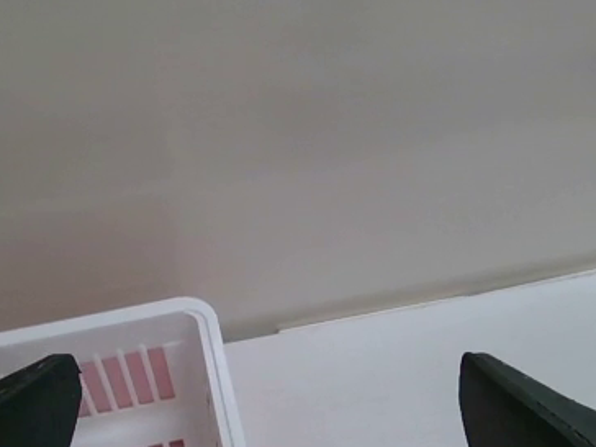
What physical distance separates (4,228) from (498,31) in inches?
17.11

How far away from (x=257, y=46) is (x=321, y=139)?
10.3 centimetres

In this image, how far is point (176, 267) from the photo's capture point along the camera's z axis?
615mm

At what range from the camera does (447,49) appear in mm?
528

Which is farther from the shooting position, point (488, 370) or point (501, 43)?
point (501, 43)

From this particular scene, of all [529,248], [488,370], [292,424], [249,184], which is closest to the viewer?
[488,370]

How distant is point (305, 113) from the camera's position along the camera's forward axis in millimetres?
535

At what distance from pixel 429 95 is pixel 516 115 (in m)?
0.094

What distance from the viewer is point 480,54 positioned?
539 millimetres

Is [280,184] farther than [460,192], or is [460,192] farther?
[460,192]

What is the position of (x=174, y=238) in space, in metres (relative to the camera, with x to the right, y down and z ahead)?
(-0.114, 0.014, 0.590)

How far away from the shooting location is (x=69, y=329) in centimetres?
51.8

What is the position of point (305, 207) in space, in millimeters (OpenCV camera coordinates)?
(7, -14, 603)

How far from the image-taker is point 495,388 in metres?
0.122

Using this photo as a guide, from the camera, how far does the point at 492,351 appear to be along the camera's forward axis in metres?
0.684

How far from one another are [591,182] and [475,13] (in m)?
0.263

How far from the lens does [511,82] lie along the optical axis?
0.564 m

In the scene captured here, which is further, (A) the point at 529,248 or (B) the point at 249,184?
(A) the point at 529,248

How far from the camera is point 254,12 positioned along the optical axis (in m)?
0.469

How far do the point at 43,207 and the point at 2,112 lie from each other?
9.1 cm

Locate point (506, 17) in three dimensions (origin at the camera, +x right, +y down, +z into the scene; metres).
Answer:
(0.163, -0.160, 0.522)

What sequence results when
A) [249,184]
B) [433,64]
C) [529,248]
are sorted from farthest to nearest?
1. [529,248]
2. [249,184]
3. [433,64]

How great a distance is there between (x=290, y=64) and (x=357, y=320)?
1.059 feet
